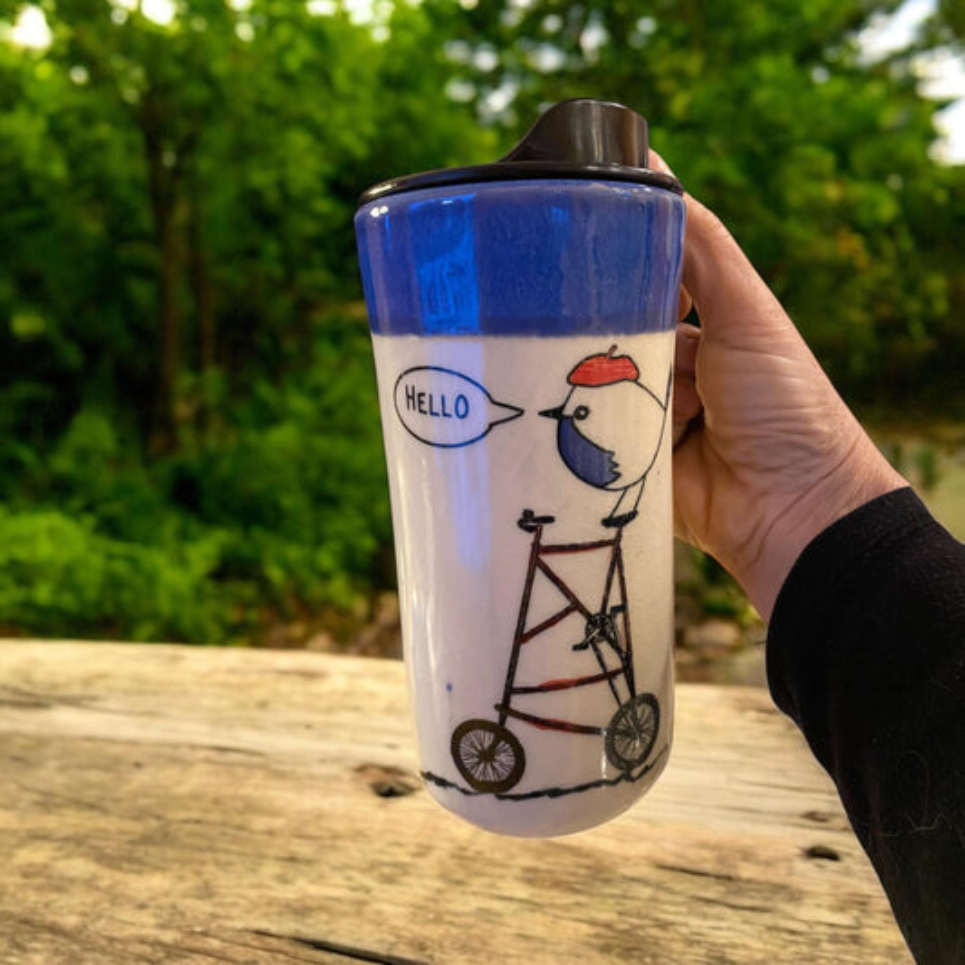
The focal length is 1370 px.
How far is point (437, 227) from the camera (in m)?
0.359
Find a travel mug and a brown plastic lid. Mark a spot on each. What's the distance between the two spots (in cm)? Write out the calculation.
Travel mug: at (535, 464), depth ~ 36.7 cm
Brown plastic lid: at (560, 152), depth ~ 36.2 cm
Gap across the image ~ 8.2 cm
Depth gap = 36.7 - 36.2 = 0.5 cm
Total distance = sqrt(gap across the image**2 + depth gap**2) = sqrt(8.2**2 + 0.5**2) = 8.2 cm
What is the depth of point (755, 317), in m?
0.461
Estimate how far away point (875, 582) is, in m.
0.401
